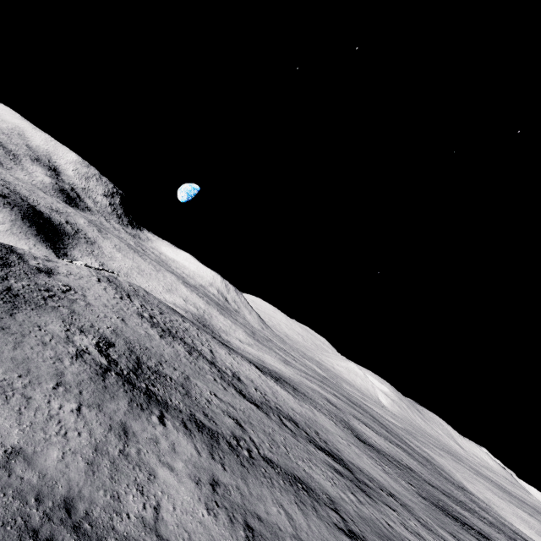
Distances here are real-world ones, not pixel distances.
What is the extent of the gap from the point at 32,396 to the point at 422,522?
95.9 ft

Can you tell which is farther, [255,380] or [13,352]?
[255,380]

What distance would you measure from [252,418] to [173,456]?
11941 millimetres

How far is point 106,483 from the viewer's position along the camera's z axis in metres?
8.49

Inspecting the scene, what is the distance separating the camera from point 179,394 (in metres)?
18.5

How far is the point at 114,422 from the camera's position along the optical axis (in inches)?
452

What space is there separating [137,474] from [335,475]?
57.0 feet

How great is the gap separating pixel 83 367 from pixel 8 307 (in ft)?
22.6

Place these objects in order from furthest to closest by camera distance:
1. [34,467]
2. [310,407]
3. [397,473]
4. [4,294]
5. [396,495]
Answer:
[310,407] > [397,473] > [396,495] > [4,294] > [34,467]

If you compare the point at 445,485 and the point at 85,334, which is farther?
the point at 445,485

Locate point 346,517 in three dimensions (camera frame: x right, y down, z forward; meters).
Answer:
(4.24, 13.86, 15.16)

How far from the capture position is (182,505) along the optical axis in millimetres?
9258

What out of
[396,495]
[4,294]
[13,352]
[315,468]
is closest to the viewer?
[13,352]

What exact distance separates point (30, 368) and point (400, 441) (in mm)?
94760

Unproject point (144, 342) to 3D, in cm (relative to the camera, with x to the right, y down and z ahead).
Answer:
(-1168, 668, 2500)

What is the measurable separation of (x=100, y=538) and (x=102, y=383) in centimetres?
836

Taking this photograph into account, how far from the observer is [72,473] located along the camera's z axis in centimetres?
812

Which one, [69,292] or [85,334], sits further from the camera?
[69,292]

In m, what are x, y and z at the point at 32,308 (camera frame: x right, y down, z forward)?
(-15.89, 2.57, 18.06)

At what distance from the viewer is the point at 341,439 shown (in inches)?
1400

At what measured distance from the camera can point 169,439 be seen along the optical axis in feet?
41.6

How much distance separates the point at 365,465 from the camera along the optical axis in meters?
30.4

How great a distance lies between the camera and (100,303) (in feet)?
92.4
